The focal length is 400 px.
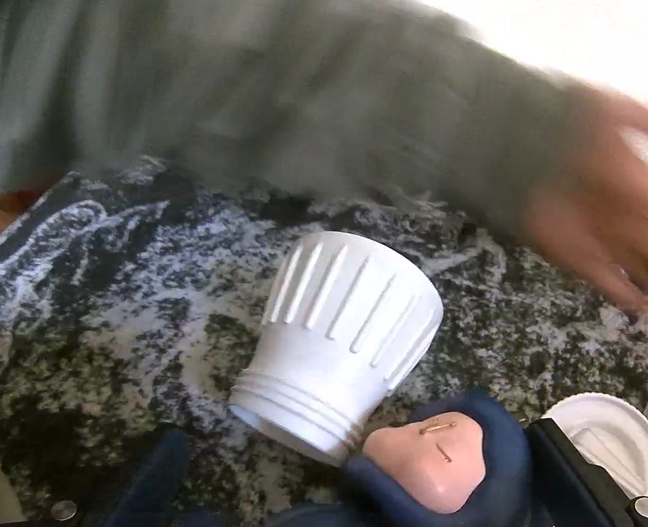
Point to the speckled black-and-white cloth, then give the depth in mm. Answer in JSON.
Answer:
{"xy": [91, 319], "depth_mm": 177}

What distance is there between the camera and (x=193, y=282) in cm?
19.3

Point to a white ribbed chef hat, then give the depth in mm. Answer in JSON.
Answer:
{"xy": [347, 340], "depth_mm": 112}

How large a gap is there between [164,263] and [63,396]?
0.091 metres

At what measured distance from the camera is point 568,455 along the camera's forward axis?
64 mm

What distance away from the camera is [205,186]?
0.271 metres

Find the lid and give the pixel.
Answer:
(619, 452)

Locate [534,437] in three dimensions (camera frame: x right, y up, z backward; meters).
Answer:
(0.052, -0.042, -0.082)

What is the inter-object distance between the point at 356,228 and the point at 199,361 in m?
0.115

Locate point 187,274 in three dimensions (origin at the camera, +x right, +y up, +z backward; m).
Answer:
(-0.071, -0.005, -0.198)

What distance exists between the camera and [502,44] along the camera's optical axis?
0.400 m

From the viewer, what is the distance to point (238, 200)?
0.826ft

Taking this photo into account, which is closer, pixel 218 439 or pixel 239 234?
pixel 218 439

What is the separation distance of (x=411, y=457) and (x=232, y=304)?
120 millimetres

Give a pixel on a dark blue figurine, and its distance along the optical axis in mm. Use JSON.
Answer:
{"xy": [443, 521], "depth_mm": 72}

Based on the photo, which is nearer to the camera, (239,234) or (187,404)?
(187,404)

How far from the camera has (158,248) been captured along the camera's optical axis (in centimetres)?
21.8

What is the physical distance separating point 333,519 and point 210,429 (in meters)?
0.069

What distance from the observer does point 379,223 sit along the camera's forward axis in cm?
23.4

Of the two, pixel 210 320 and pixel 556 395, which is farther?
pixel 210 320

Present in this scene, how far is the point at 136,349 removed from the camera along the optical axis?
0.162 meters
